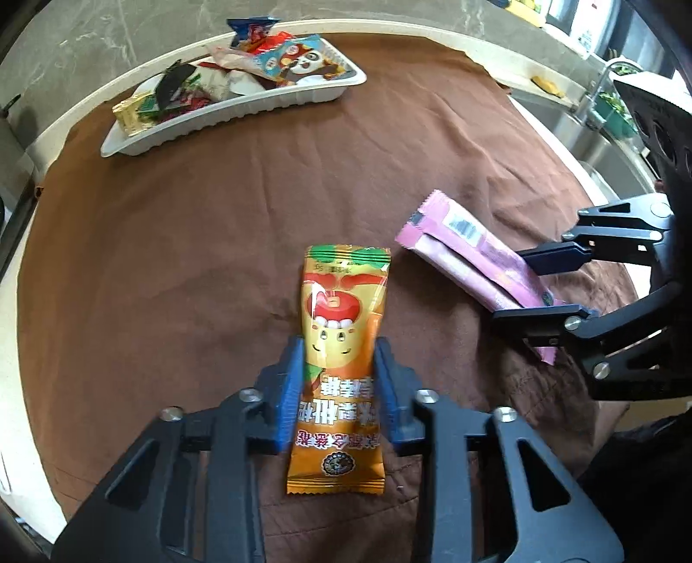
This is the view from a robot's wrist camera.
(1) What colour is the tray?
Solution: The tray is white.
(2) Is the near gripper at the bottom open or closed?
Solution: Partly open, around a packet.
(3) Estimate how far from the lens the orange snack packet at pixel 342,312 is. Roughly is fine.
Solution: 12 cm or so.
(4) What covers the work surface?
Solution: A brown cloth.
